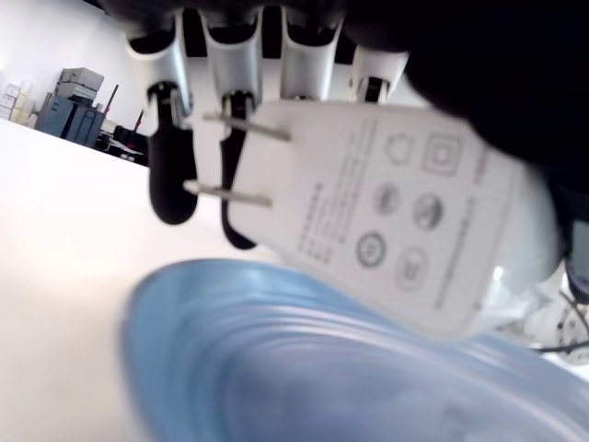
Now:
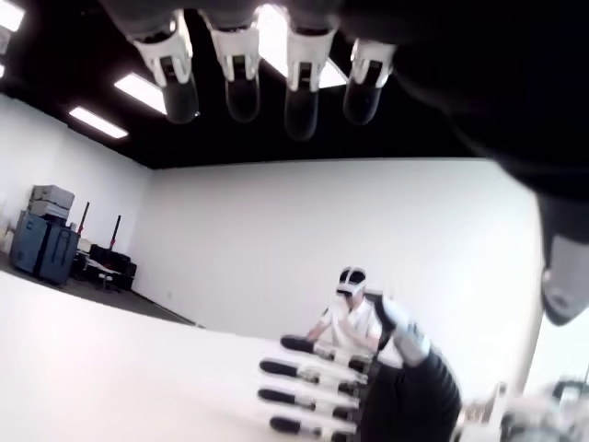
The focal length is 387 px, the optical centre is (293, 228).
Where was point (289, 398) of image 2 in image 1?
moved
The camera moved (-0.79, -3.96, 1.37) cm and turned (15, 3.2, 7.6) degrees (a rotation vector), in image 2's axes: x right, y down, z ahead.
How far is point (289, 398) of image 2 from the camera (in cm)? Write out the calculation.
Match in image 1: it moved, so can't triangulate
Estimated depth ≈ 31.2 cm
